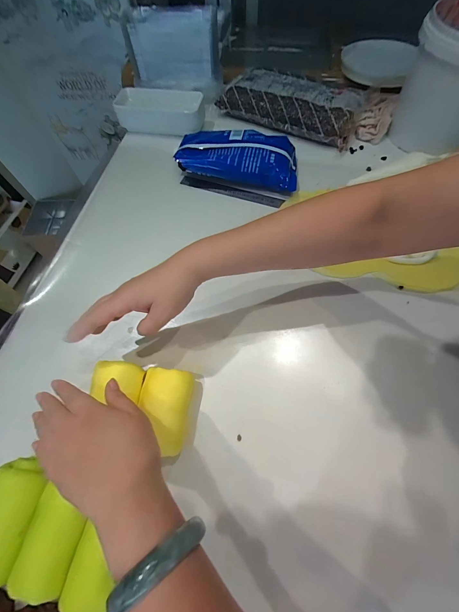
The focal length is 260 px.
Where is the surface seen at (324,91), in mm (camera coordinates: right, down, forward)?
(215, -487, 582)

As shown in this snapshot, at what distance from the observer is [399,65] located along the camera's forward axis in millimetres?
720

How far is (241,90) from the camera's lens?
1.985 ft

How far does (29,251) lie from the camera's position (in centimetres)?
149.8

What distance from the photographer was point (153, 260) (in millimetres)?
629

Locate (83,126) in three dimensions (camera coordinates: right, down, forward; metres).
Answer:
(-0.651, -0.796, 1.144)

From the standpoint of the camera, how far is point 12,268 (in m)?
1.490

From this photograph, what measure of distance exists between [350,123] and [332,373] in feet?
1.722

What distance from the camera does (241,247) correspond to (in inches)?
11.22

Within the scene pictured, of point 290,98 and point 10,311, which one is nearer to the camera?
point 290,98

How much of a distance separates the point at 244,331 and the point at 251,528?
240 millimetres

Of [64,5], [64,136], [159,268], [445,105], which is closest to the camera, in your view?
[159,268]

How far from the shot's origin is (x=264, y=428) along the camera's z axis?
0.343 metres

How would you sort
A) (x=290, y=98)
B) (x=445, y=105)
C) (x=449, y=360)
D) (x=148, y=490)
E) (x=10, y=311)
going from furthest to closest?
(x=10, y=311)
(x=290, y=98)
(x=445, y=105)
(x=449, y=360)
(x=148, y=490)

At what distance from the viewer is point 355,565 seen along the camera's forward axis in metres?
0.281

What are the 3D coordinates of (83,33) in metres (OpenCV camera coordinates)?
(-0.472, -0.879, 0.829)

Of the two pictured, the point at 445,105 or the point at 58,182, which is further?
the point at 58,182

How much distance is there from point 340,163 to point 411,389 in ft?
1.531

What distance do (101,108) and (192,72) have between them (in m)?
0.698

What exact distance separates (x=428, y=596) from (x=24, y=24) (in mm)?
1621

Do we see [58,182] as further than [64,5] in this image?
Yes

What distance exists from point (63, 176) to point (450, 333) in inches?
69.29

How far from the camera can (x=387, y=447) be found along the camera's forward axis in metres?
0.321
